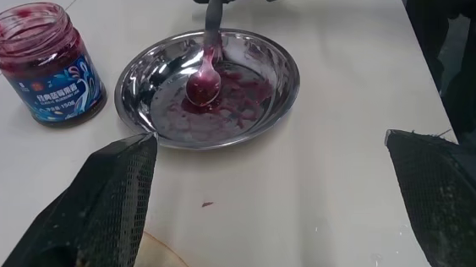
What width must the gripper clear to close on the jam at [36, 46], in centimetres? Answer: 5.5
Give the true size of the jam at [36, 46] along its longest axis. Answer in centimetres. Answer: 9.2
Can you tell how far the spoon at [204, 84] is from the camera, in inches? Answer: 10.4
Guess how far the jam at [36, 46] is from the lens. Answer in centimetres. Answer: 22.0
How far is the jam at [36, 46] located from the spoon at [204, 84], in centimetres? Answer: 11.7
